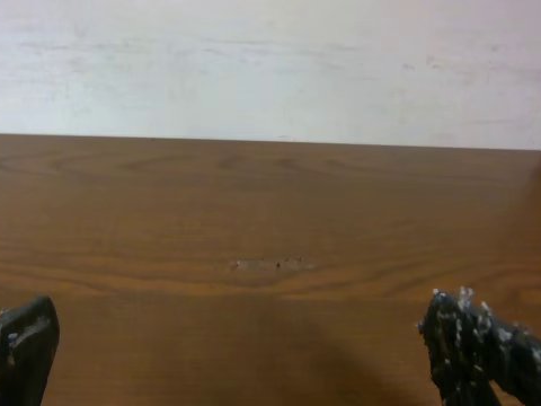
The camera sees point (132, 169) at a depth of 20 inches.
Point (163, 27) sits 20 inches from the camera.
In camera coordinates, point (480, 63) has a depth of 23 inches.
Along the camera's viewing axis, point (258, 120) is 24 inches out.
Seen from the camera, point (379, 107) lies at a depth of 24 inches.
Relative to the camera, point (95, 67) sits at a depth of 21 inches.
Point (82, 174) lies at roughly 19 inches from the camera.
